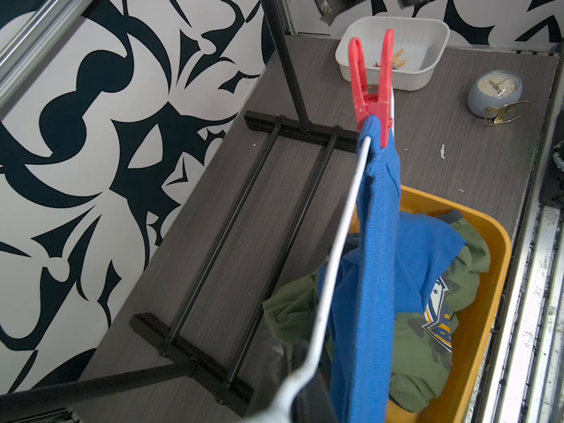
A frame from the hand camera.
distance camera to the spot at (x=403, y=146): 58.2 centimetres.
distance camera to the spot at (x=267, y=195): 63.8 centimetres.
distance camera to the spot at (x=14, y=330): 48.5 centimetres.
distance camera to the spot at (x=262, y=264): 57.5 centimetres.
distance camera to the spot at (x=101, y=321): 62.1 centimetres.
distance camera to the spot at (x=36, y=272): 48.7 centimetres.
